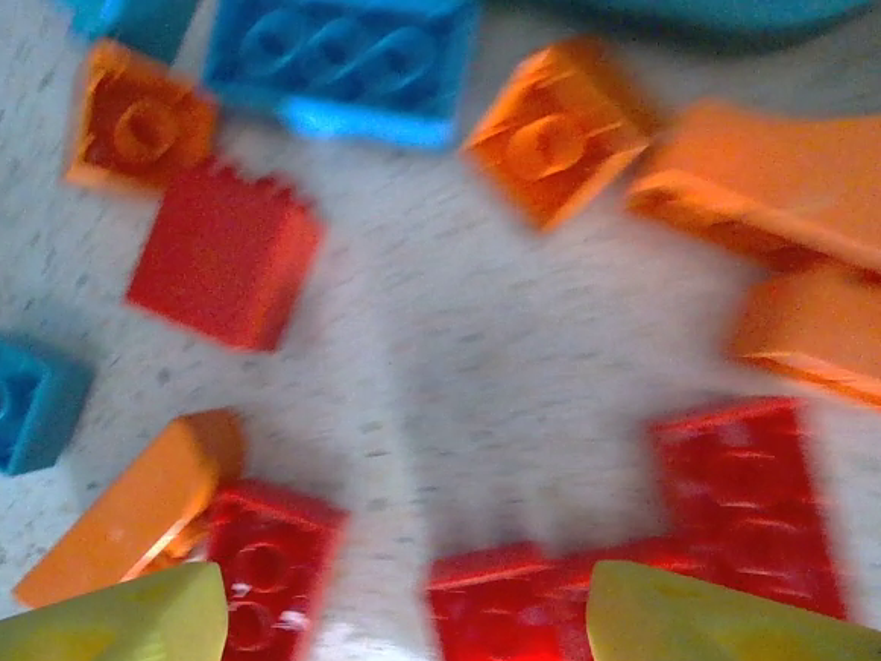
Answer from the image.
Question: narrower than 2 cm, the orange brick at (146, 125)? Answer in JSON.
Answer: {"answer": false}

